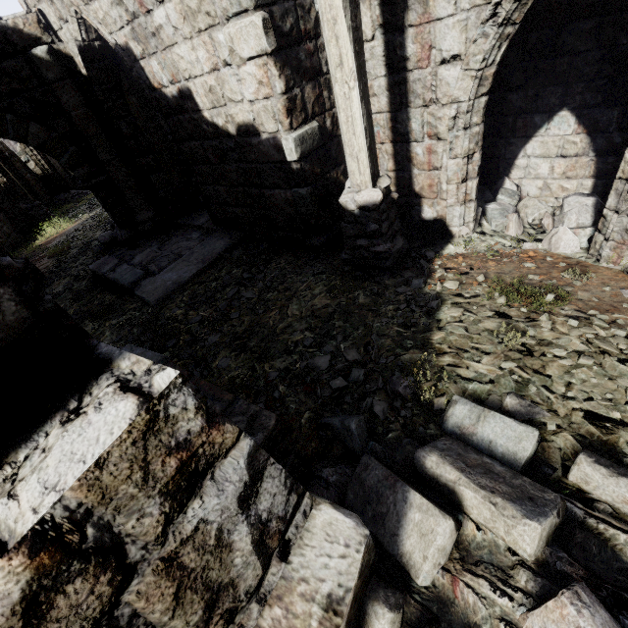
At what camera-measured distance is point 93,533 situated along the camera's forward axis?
0.86m

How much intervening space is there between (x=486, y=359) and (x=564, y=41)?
5952 mm

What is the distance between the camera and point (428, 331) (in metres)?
3.34

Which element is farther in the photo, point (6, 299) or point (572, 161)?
point (572, 161)

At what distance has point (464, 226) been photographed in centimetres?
491

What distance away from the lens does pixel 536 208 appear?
571cm

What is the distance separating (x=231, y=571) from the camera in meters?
1.17

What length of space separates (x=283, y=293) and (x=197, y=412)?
371 cm

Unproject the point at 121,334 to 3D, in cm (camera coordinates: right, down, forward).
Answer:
(-324, 34, 528)

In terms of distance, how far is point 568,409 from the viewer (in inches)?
91.7

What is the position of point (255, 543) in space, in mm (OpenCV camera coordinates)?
(-232, 909, 1246)

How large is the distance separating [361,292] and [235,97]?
10.8 ft

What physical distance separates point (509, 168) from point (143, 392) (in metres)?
8.23

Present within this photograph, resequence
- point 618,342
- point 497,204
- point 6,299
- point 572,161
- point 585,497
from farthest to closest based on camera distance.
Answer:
point 572,161
point 497,204
point 618,342
point 585,497
point 6,299

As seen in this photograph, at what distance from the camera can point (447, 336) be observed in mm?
3211

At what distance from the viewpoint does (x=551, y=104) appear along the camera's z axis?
5727mm

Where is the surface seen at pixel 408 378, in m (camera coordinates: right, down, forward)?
(0.85, 0.58, 2.81)

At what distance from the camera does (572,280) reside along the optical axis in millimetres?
3744

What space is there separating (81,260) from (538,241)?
11578mm

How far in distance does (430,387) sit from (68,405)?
2573 mm

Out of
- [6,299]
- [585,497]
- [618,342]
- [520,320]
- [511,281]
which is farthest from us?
[511,281]

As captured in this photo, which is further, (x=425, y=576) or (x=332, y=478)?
(x=332, y=478)

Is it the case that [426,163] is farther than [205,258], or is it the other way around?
[205,258]
